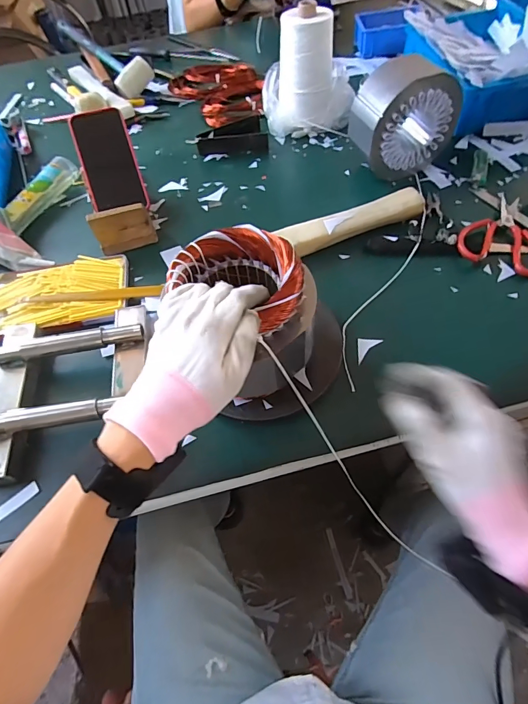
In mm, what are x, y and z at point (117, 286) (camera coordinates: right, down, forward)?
(-202, -91, 537)

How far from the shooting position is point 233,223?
611 mm

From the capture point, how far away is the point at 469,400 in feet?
0.970

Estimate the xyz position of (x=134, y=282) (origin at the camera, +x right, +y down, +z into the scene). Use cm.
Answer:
(-18.5, -10.0, 55.8)

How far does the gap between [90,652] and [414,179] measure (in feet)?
2.893

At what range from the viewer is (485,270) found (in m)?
0.520

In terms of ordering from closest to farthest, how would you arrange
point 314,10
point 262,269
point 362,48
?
point 262,269 < point 314,10 < point 362,48

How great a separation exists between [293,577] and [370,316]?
2.544ft

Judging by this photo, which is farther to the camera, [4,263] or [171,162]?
[171,162]

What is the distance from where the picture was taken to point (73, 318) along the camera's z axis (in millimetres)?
511

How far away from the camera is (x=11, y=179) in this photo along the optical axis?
0.719 meters

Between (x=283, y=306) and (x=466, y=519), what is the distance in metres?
0.218

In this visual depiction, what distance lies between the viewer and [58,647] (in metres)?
0.257

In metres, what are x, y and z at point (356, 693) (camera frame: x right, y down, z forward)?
(0.110, 0.407, 0.463)

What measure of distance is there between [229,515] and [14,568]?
82.2cm

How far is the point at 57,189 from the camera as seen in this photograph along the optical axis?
2.155 feet

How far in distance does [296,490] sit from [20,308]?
80.7 cm

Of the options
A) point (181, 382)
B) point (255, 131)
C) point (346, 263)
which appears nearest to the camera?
point (181, 382)

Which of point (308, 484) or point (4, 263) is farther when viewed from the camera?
point (308, 484)

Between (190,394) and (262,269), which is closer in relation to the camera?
(190,394)

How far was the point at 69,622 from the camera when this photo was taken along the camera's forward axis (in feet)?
0.861

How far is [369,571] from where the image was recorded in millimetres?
959

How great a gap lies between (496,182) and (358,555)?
87.4cm
